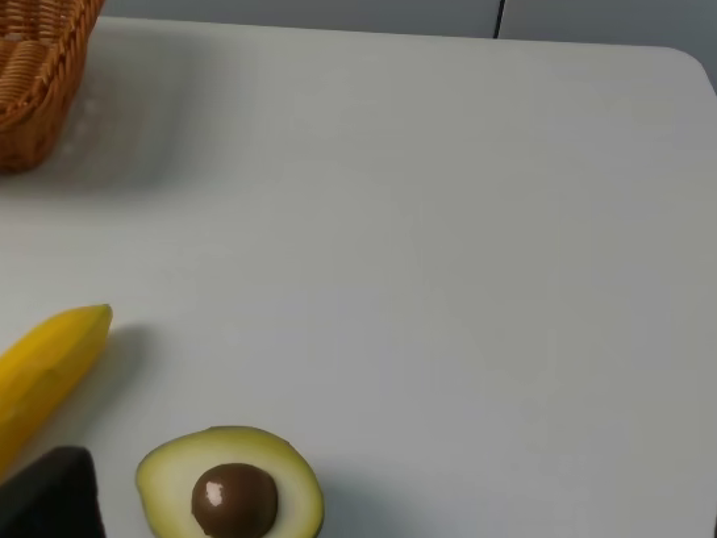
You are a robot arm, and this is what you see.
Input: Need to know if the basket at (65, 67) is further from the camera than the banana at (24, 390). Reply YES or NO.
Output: YES.
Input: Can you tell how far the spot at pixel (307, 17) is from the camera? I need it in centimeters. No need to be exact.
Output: 71
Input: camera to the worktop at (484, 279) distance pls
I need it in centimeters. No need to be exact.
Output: 49
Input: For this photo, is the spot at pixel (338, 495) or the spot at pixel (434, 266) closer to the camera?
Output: spot at pixel (338, 495)
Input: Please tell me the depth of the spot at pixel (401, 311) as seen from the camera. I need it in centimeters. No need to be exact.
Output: 47
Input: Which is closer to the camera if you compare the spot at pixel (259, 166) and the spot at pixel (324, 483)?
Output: spot at pixel (324, 483)
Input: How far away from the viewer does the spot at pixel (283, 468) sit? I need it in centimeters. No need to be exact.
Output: 36
